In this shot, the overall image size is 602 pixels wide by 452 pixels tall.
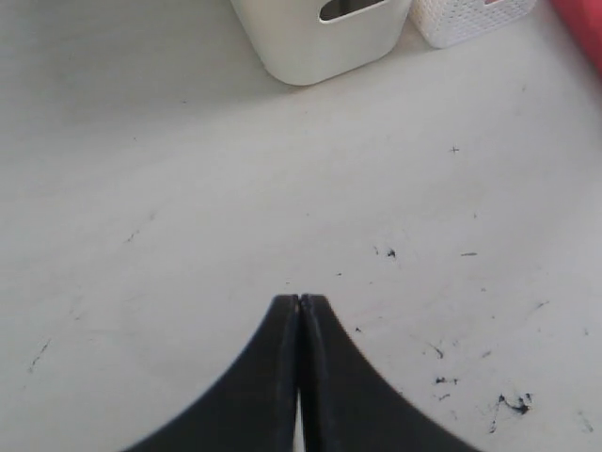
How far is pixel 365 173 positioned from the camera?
0.446m

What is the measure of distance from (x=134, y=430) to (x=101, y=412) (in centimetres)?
3.1

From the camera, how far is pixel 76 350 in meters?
0.390

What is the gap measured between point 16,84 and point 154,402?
36.4 cm

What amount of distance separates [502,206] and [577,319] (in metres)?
0.111

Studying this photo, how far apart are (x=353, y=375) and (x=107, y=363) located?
1.191ft

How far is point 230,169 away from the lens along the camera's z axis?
45.2 centimetres

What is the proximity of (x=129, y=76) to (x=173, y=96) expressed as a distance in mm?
56

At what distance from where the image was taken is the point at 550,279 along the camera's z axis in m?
0.403

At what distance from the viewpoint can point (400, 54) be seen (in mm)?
501

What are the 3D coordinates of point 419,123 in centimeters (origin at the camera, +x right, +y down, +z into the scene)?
(12.1, -8.2, 46.6)

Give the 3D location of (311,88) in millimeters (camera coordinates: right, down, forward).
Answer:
(13, -122, 486)

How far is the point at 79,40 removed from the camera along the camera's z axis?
20.46 inches

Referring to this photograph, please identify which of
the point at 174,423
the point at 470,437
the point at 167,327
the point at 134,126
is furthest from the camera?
the point at 134,126

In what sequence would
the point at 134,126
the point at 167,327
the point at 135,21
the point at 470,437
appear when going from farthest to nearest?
the point at 135,21
the point at 134,126
the point at 167,327
the point at 470,437

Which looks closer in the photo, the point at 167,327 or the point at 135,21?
the point at 167,327

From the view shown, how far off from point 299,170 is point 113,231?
18.3cm

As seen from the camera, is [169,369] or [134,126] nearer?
[169,369]

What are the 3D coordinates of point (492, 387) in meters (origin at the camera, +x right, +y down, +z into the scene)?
(0.153, 0.145, 0.371)

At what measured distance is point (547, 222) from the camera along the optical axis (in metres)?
0.422

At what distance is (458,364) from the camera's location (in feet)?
1.240

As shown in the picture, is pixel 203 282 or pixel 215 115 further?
pixel 215 115

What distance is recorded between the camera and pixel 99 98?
48.9 centimetres
